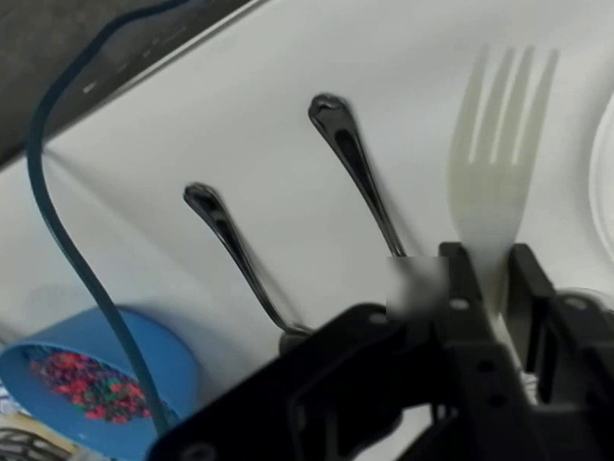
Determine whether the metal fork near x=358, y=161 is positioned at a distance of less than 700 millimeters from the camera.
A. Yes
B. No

A

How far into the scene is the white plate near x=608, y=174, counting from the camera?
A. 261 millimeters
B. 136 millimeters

A

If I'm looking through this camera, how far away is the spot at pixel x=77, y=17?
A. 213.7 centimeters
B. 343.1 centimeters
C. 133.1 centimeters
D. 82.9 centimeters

C

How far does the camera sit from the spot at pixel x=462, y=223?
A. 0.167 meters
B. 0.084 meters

A

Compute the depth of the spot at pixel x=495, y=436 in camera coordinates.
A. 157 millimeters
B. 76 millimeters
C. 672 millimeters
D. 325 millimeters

B

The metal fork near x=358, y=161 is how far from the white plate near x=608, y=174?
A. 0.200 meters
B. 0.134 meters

B

